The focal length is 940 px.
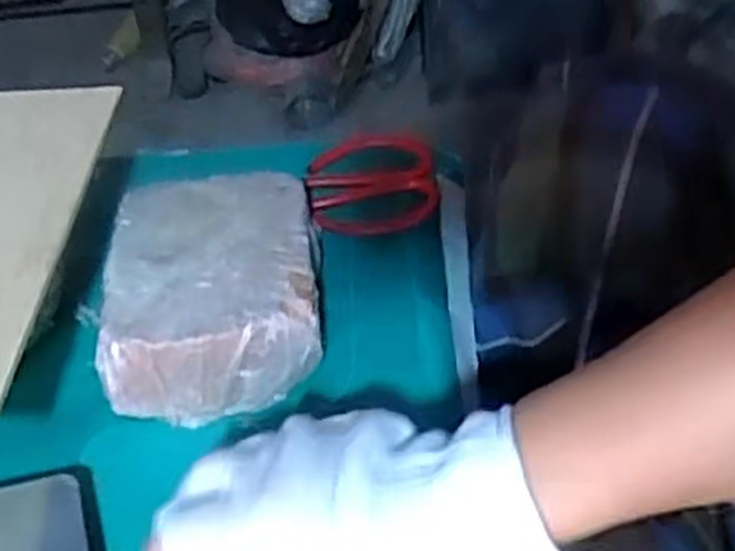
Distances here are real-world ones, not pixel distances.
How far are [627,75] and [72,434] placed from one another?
35.0 cm

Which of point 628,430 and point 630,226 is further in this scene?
point 630,226

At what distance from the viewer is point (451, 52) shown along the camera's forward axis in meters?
1.647

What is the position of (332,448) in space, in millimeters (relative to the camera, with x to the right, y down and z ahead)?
(-15, 69, 387)

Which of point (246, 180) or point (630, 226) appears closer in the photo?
point (630, 226)

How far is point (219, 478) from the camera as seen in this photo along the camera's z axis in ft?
1.316

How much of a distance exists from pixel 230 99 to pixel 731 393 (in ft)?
5.665

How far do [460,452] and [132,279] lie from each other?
22.6 cm

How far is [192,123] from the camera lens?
1.955 meters

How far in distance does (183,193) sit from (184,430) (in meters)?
0.147

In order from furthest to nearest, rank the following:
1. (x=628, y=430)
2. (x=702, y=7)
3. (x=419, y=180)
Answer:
(x=702, y=7) → (x=419, y=180) → (x=628, y=430)

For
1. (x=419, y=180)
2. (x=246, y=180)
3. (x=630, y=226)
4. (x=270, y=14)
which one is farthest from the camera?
(x=270, y=14)

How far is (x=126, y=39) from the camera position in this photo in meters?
2.015

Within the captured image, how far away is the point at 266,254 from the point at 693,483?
0.246 m

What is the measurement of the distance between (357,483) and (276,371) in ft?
0.460

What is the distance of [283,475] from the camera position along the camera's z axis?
37.1cm

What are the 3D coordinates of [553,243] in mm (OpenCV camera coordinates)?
(96, -18, 507)

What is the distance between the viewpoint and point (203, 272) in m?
0.507

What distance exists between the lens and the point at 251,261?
512 mm

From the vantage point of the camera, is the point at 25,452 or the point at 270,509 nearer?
the point at 270,509

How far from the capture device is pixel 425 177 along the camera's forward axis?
630mm

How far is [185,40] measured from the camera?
6.564 feet

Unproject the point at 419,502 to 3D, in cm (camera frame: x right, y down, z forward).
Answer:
(1.8, 8.3, 35.6)
